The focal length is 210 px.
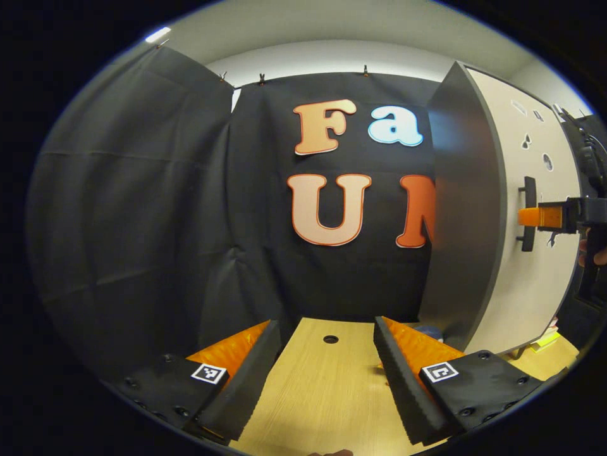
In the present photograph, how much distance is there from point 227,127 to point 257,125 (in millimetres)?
135

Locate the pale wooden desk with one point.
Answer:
[326,405]

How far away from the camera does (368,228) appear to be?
2.448ft

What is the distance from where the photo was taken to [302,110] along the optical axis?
78.7 cm

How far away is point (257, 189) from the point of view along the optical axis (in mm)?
842

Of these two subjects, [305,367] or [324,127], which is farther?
[324,127]

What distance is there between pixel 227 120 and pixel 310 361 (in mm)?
1123

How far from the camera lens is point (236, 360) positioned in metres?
0.085

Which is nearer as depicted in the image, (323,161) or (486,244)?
(486,244)

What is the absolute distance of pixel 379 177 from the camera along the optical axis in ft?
2.378

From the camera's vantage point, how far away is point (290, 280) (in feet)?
2.873

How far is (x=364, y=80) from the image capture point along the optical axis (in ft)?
2.340

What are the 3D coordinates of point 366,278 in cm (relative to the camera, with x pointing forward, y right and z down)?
(76.3, 24.6, 23.1)

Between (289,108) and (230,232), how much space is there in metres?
0.679

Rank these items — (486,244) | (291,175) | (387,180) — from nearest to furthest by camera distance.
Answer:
(486,244), (387,180), (291,175)

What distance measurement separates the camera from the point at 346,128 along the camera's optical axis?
2.479 ft

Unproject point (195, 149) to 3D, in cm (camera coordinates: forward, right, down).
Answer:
(65.0, -42.2, -33.4)

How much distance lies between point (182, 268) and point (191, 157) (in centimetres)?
44.9
